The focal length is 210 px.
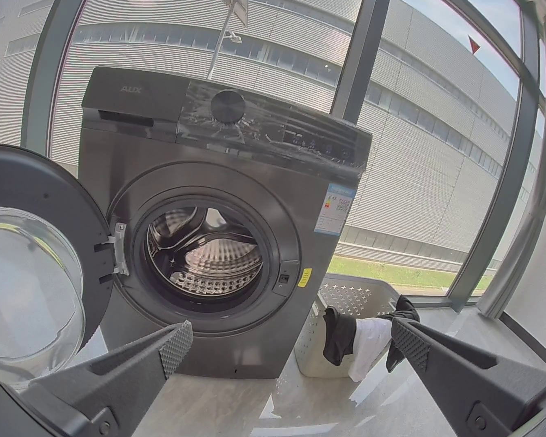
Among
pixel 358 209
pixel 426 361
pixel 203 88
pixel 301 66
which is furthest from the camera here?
pixel 358 209

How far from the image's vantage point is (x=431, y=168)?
40.46 inches

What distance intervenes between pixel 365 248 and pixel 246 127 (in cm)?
103.7

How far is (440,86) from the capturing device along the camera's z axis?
0.86 metres

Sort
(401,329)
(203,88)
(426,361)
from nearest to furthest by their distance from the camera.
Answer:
1. (426,361)
2. (401,329)
3. (203,88)

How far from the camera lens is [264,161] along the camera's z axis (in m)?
0.40

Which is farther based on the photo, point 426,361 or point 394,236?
point 394,236

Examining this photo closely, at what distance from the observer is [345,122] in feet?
1.32

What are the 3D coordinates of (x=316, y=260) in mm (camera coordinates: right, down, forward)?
(105, 103, 502)

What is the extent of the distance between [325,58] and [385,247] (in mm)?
1079

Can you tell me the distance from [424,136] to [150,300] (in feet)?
4.62

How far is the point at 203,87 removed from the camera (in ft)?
1.13

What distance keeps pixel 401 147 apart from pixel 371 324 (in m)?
0.89

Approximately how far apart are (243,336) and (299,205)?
0.41 meters

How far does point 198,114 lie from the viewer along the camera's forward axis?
0.35 meters

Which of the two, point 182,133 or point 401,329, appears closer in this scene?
point 401,329

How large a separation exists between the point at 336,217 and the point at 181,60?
3.144 feet

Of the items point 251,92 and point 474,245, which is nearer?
point 251,92

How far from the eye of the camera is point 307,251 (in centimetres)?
49.0

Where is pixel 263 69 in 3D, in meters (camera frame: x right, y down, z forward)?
(-0.051, -0.664, 0.828)

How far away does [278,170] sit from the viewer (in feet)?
1.34

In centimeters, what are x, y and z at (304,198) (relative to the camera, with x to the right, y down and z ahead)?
(6.6, -4.1, 44.0)

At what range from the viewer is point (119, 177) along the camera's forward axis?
0.38 meters
